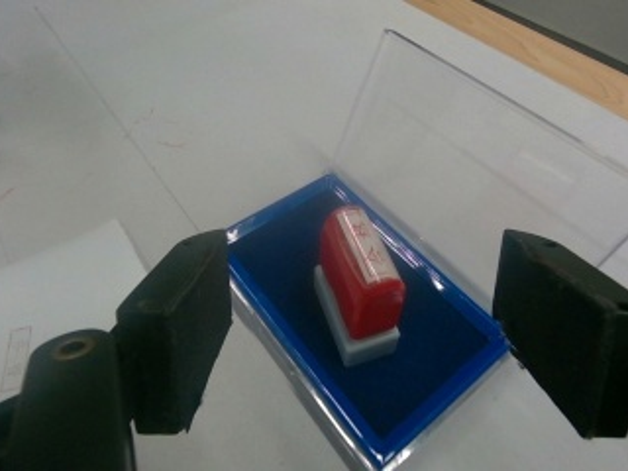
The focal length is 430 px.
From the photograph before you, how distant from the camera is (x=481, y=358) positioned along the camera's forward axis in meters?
0.179

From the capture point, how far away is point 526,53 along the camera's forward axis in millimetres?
387

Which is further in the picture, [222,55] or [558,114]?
[222,55]

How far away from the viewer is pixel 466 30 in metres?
0.412

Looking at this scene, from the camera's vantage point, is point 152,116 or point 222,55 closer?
point 152,116

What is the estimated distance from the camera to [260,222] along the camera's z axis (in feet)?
0.732

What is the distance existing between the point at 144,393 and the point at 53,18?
0.435 metres

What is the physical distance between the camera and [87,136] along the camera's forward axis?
0.955ft

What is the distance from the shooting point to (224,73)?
0.336 meters

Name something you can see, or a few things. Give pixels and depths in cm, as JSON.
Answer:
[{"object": "blue ink pad case", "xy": [460, 377], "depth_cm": 17.5}, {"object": "red stamp", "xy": [360, 269], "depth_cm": 15.9}]

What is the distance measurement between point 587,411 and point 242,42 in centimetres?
36.8

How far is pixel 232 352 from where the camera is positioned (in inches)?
7.75

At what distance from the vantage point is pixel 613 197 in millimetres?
182

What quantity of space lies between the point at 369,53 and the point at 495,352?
0.881 ft

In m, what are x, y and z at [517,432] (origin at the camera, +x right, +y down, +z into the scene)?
(0.085, 0.083, 0.176)

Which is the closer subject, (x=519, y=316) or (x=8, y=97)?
(x=519, y=316)

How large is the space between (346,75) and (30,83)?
0.242 meters

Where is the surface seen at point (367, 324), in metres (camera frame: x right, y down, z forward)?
(0.021, 0.035, 0.168)
